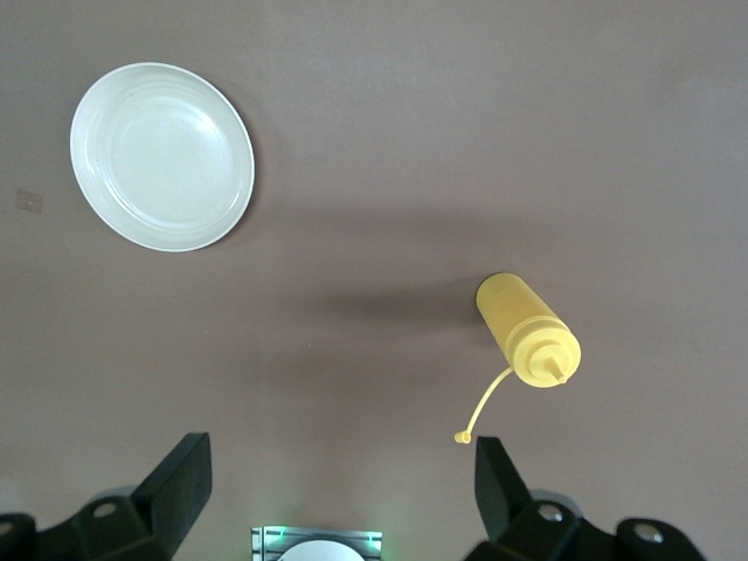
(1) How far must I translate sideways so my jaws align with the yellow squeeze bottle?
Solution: Right by 15.6 centimeters
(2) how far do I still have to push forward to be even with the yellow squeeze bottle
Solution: 23.1 centimeters
